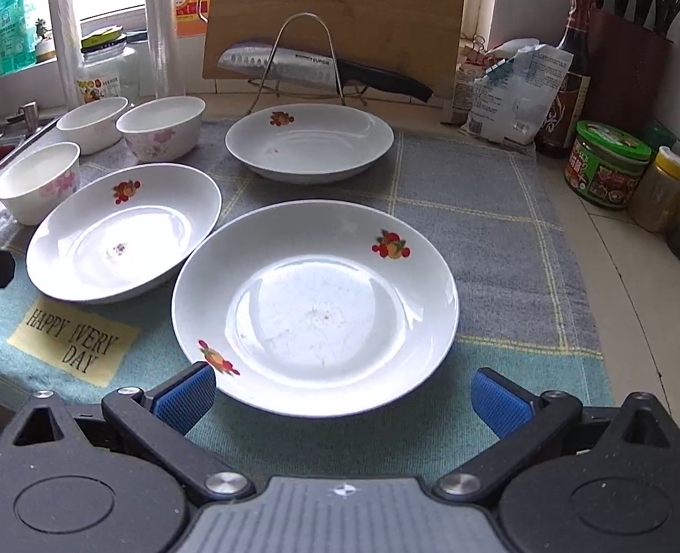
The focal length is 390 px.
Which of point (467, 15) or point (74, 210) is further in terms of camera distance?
point (467, 15)

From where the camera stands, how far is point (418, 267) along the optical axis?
278mm

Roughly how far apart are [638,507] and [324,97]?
0.530 meters

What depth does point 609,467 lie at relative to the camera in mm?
51

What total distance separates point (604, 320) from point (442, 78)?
0.361 meters

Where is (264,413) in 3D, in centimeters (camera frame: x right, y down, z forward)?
(-4.4, 7.8, 21.7)

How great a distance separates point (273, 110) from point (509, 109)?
302mm

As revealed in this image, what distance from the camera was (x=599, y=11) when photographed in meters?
0.341

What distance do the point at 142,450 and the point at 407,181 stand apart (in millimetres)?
377

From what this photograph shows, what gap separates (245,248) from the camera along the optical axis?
290 millimetres

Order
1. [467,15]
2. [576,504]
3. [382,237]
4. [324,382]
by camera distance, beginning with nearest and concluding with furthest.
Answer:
[576,504]
[324,382]
[382,237]
[467,15]

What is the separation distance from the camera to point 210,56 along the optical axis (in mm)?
488

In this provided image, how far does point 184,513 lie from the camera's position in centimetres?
4.7

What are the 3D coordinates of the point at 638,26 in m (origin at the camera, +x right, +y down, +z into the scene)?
(0.382, -0.323, 0.324)

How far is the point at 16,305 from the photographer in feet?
0.855

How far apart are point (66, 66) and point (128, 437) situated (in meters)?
0.747

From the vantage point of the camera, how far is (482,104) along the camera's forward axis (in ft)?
1.534

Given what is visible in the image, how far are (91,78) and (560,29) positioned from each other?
2.385 feet

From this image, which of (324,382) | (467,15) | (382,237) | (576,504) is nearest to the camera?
(576,504)

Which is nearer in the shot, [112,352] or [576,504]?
[576,504]

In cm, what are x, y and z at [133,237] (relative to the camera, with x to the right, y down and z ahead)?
(-18.2, -3.5, 31.7)

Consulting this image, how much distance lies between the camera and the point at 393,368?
0.229 meters
